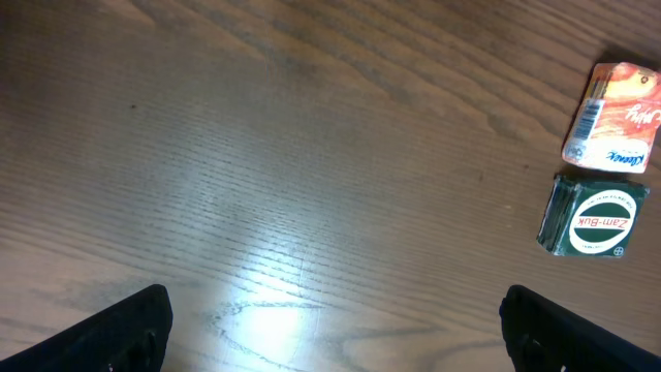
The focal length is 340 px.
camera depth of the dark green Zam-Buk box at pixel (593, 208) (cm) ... 25.7
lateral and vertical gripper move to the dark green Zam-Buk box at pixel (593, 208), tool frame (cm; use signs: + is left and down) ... -20.2, 5.6
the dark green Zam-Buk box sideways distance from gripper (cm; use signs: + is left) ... -20.2
